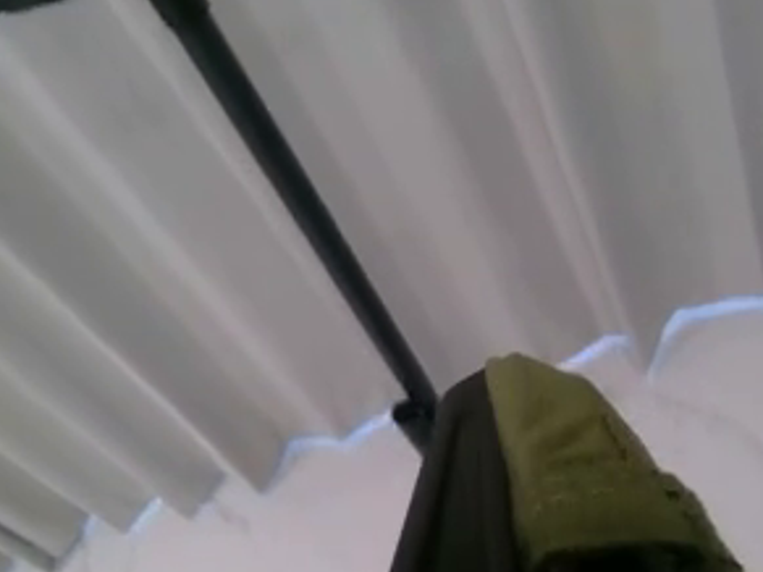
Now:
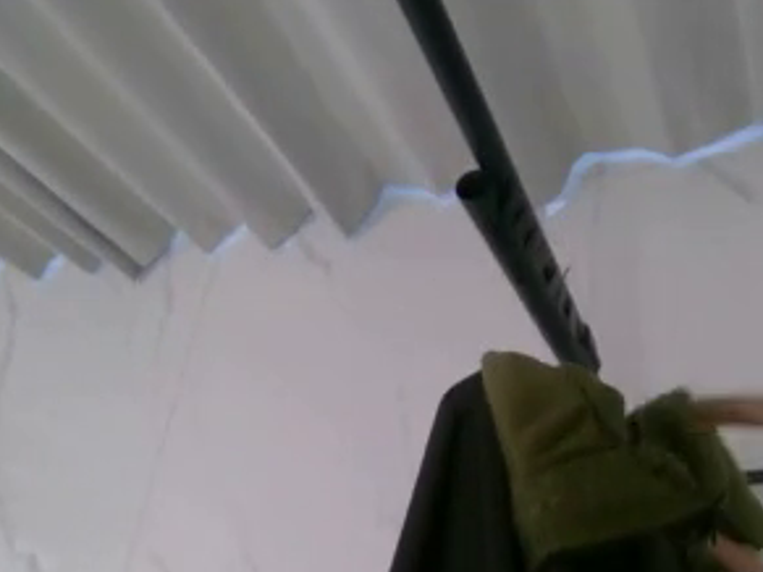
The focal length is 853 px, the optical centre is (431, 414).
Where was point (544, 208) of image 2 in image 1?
hidden
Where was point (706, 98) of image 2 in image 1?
[558, 320]
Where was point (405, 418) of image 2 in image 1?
out of view
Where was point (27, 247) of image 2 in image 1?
out of view
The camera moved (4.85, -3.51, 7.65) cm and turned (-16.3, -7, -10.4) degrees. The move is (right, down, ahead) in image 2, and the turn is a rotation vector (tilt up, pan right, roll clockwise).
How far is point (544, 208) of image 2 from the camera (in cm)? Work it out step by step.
In image 1: hidden, so can't triangulate
Depth by eye ≈ 149.3 cm
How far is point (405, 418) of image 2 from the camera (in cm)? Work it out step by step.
In image 1: out of view, so can't triangulate
Depth by eye ≈ 142.3 cm
